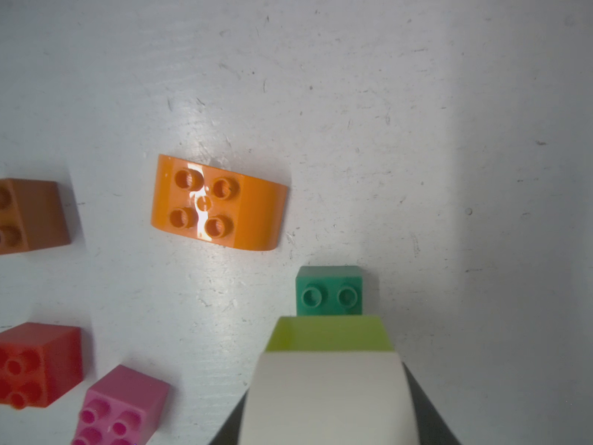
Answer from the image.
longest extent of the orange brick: 6.1 cm
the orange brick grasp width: 3.2 cm
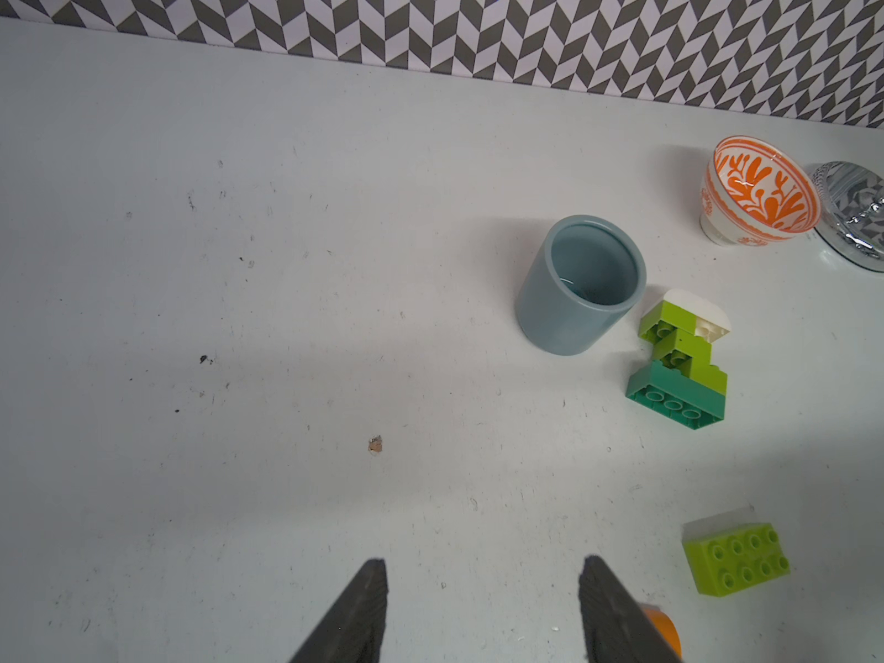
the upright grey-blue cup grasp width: 7.1 cm
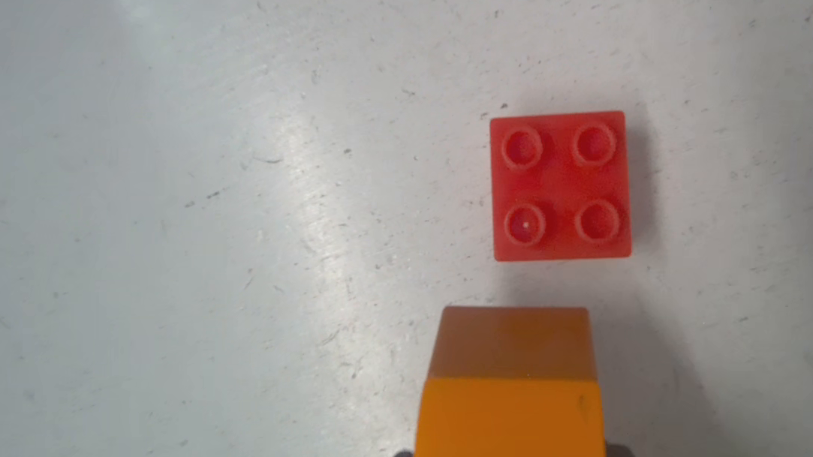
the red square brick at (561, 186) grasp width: 3.1 cm
